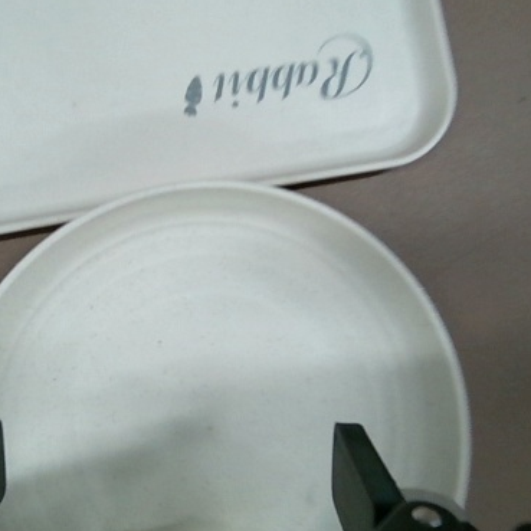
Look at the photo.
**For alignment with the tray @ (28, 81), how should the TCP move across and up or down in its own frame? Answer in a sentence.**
Aligning the claw with the tray @ (28, 81) in the end effector's frame takes 2.4 in left and 4.9 in up.

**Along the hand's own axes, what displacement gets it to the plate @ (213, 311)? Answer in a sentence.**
Along the gripper's own axes, the plate @ (213, 311) is offset from the fingertips by 0.6 in right, 1.1 in up and 2.9 in forward.

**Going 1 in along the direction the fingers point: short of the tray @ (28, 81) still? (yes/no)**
Yes

